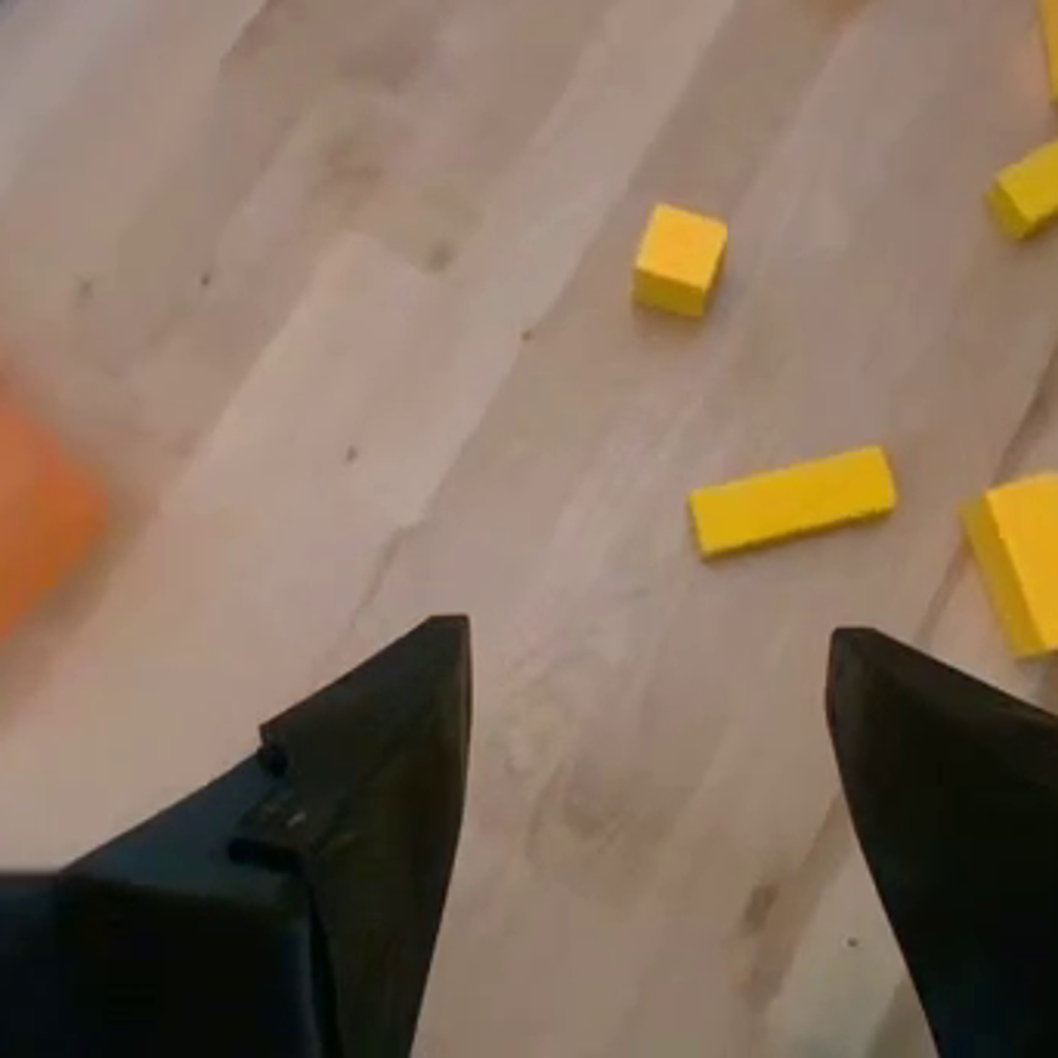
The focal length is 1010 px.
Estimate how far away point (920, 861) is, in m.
0.086
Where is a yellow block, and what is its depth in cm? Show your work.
Location: (790, 502)
Edges: (694, 527), (892, 477)
Span in pixels = sqrt((892 - 694)**2 + (527 - 477)**2) = 204 px
Actual span ~ 7.6 cm
Depth = focal length * actual span / span in pixels = 1010 * 7.6 / 204 = 37.6 cm
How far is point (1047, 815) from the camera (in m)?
0.068
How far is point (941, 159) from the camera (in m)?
0.419
